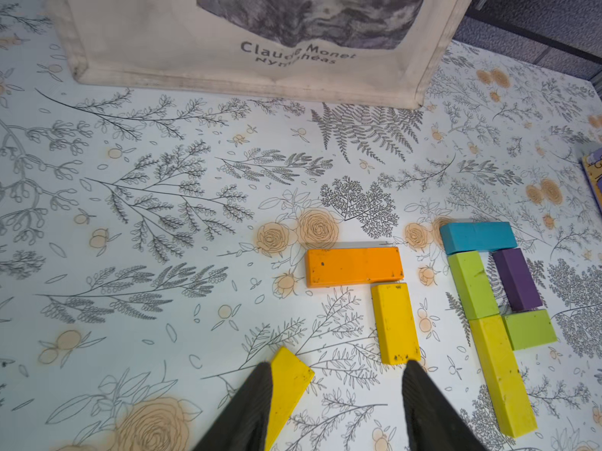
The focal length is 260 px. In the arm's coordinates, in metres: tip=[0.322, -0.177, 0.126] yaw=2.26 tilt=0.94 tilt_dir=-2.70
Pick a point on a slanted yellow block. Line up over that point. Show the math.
Slanted yellow block: pixel (291, 380)
Where the gripper would land: (289, 363)
Error right in the image ~ 0.001 m
Error up in the image ~ -0.010 m
Image right, in the arm's axes = (cos(yaw), sin(yaw)) = (cos(2.26), sin(2.26)) = (-0.636, 0.772)
Image up, in the arm's axes = (-sin(yaw), cos(yaw)) = (-0.772, -0.636)
Move = error right * image right + error up * image up = 0.001 * (-0.636, 0.772) + (-0.010) * (-0.772, -0.636) = (0.007, 0.007) m
Goal = tip + move = (0.322, -0.177) + (0.007, 0.007) = (0.329, -0.170) m
Length of the move = sqrt(0.007**2 + 0.007**2) = 0.010 m
Lined up to begin with (within 0.02 m)? 0.010 < 0.02, so yes
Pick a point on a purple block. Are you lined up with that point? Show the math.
Purple block: pixel (516, 279)
Where the gripper would land: (289, 363)
Error right in the image ~ 0.234 m
Error up in the image ~ 0.072 m
Image right, in the arm's axes = (cos(yaw), sin(yaw)) = (cos(2.26), sin(2.26)) = (-0.636, 0.772)
Image up, in the arm's axes = (-sin(yaw), cos(yaw)) = (-0.772, -0.636)
Move = error right * image right + error up * image up = 0.234 * (-0.636, 0.772) + 0.072 * (-0.772, -0.636) = (-0.204, 0.135) m
Goal = tip + move = (0.322, -0.177) + (-0.204, 0.135) = (0.118, -0.042) m
Length of the move = sqrt((-0.204)**2 + 0.135**2) = 0.245 m
Lined up (within 0.02 m)? 0.245 >= 0.02, so no
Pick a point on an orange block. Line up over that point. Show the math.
Orange block: pixel (354, 266)
Where the gripper would land: (289, 363)
Error right in the image ~ 0.051 m
Error up in the image ~ 0.070 m
Image right, in the arm's axes = (cos(yaw), sin(yaw)) = (cos(2.26), sin(2.26)) = (-0.636, 0.772)
Image up, in the arm's axes = (-sin(yaw), cos(yaw)) = (-0.772, -0.636)
Move = error right * image right + error up * image up = 0.051 * (-0.636, 0.772) + 0.070 * (-0.772, -0.636) = (-0.086, -0.005) m
Goal = tip + move = (0.322, -0.177) + (-0.086, -0.005) = (0.236, -0.182) m
Length of the move = sqrt((-0.086)**2 + (-0.005)**2) = 0.086 m
Lined up to begin with (within 0.02 m)? 0.086 >= 0.02, so no
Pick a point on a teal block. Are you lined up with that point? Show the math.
Teal block: pixel (477, 237)
Where the gripper would land: (289, 363)
Error right in the image ~ 0.192 m
Error up in the image ~ 0.111 m
Image right, in the arm's axes = (cos(yaw), sin(yaw)) = (cos(2.26), sin(2.26)) = (-0.636, 0.772)
Image up, in the arm's axes = (-sin(yaw), cos(yaw)) = (-0.772, -0.636)
Move = error right * image right + error up * image up = 0.192 * (-0.636, 0.772) + 0.111 * (-0.772, -0.636) = (-0.208, 0.078) m
Goal = tip + move = (0.322, -0.177) + (-0.208, 0.078) = (0.114, -0.099) m
Length of the move = sqrt((-0.208)**2 + 0.078**2) = 0.222 m
Lined up (within 0.02 m)? 0.222 >= 0.02, so no
